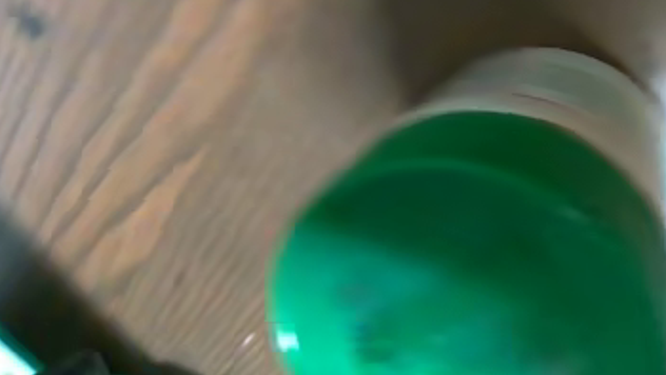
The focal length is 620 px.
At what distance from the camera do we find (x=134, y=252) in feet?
0.843

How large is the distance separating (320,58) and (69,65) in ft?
0.341

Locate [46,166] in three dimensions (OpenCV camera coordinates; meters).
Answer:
(-0.113, -0.009, 0.262)

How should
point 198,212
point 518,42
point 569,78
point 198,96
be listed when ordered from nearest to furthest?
point 569,78, point 518,42, point 198,96, point 198,212

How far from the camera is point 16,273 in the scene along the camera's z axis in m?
0.303

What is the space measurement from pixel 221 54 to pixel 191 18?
0.049 feet

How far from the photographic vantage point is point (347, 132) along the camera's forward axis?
0.188m

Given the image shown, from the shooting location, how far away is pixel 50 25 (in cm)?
23.1

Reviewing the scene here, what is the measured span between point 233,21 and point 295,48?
0.074 ft

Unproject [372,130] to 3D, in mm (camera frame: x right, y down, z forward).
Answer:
(12, -17, 184)

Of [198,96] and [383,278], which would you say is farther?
[198,96]

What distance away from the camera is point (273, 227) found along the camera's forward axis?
217 millimetres

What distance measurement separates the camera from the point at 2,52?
24.8 cm

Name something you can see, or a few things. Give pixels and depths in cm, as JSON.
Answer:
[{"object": "green cap", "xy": [472, 309], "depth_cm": 8.3}]

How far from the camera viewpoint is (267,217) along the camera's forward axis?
0.710 feet

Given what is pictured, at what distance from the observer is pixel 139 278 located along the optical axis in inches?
10.32

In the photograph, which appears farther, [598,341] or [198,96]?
[198,96]

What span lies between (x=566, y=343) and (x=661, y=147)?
0.081 meters
